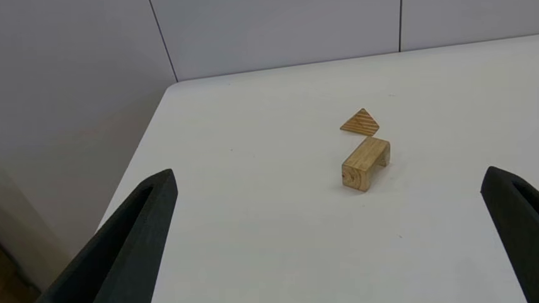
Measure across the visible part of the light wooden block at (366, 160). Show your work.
Real size ~ 6.7 cm
Opposite edges: (347, 186), (383, 139)
Size in pixels = sqrt((383 - 347)**2 + (186 - 139)**2) = 59 px
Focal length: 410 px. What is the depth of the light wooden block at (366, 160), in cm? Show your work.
Distance from the camera = focal length * real size / size in pixels = 410 * 6.7 / 59 = 46.6 cm
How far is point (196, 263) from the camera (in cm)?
39.2
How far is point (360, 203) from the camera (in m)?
0.430
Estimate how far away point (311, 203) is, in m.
0.439
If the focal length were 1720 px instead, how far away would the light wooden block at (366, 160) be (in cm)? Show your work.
Distance from the camera = focal length * real size / size in pixels = 1720 * 6.7 / 59 = 195.3 cm
